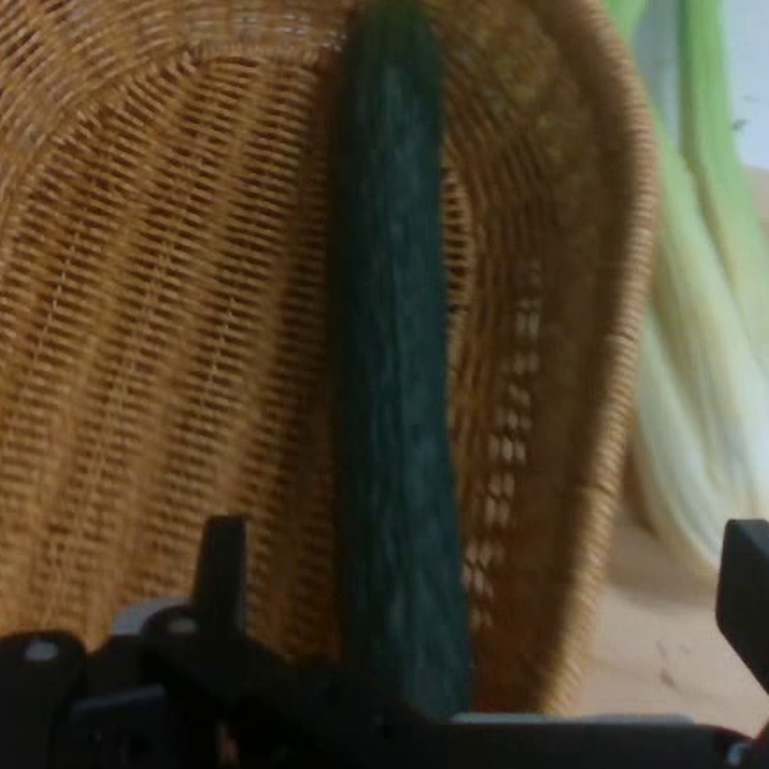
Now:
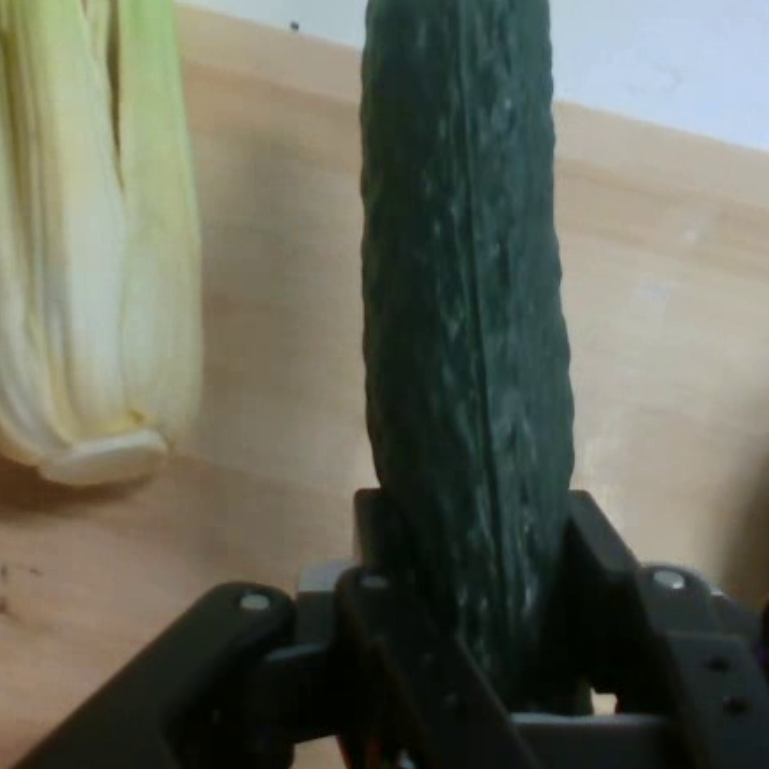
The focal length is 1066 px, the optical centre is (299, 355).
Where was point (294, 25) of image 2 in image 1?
out of view
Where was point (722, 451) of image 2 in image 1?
out of view
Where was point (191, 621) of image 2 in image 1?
on the gripper
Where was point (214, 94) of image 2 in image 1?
[767, 241]
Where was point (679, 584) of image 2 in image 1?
out of view
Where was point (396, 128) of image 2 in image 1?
out of view
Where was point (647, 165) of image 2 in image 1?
out of view
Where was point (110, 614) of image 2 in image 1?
[750, 684]
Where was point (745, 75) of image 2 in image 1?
out of view
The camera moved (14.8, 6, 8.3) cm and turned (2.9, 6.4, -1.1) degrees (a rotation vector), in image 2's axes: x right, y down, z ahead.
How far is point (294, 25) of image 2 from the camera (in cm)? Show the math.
Match in image 1: out of view, so can't triangulate
Depth by eye ≈ 34.7 cm
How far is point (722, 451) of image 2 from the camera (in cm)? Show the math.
Match in image 1: out of view, so can't triangulate
Depth by eye ≈ 29.3 cm
